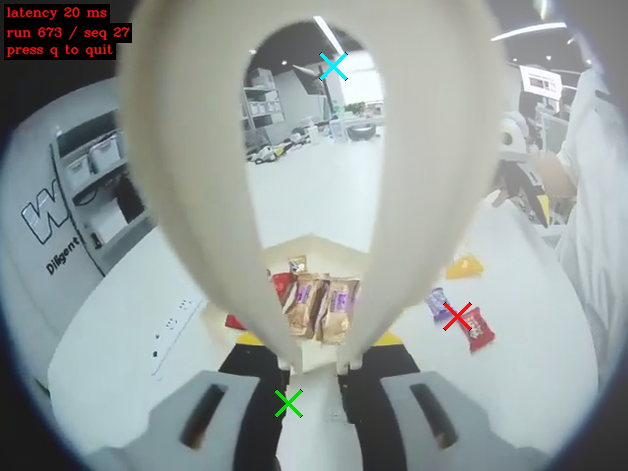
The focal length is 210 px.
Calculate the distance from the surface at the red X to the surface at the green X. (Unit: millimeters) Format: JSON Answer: {"answer_mm": 184}
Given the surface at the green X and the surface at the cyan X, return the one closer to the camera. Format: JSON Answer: {"answer": "surface at the green X"}
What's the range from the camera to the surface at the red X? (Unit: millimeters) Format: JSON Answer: {"answer_mm": 166}
